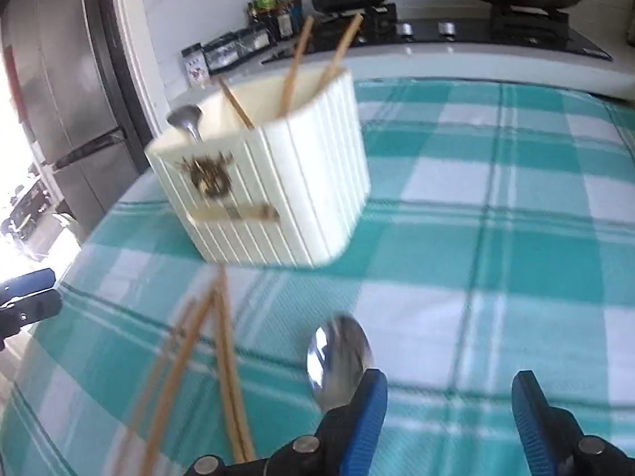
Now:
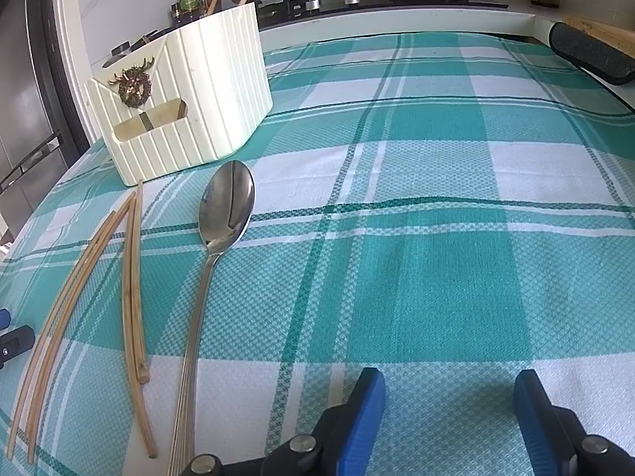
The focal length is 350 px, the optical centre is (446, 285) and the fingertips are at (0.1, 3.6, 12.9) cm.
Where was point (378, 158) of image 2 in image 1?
[497, 321]
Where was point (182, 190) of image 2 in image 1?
[277, 303]
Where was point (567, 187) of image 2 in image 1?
out of view
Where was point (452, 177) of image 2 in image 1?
[569, 364]
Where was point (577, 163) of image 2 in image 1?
out of view
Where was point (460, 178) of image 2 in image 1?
[576, 367]
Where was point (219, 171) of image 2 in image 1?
[332, 338]
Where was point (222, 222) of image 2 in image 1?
[339, 401]
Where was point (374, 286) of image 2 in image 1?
out of view
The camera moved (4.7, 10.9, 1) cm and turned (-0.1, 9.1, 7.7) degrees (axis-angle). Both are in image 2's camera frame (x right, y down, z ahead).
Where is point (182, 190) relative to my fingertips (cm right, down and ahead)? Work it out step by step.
Match in image 1: (277, 303)
Lens distortion: too large to triangulate
Estimated depth ≈ 21.3 cm
Right of the camera ≈ -21.2 cm
Down from the camera ≈ -7.6 cm
From the fingertips = (right, down, depth) − fingertips = (-21.2, -7.6, 21.3) − (0.1, 3.6, 12.9) = (-21.3, -11.2, 8.4) cm
Is that point where the fingertips would close? no
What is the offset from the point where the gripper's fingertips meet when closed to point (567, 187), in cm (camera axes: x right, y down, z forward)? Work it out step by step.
Match in image 1: out of view, so can't triangulate
Estimated depth ≈ 20.7 cm
Right of the camera ≈ 7.7 cm
Down from the camera ≈ -6.2 cm
From the fingertips = (right, down, depth) − fingertips = (7.7, -6.2, 20.7) − (0.1, 3.6, 12.9) = (7.6, -9.8, 7.8) cm
Is that point where the fingertips would close? no
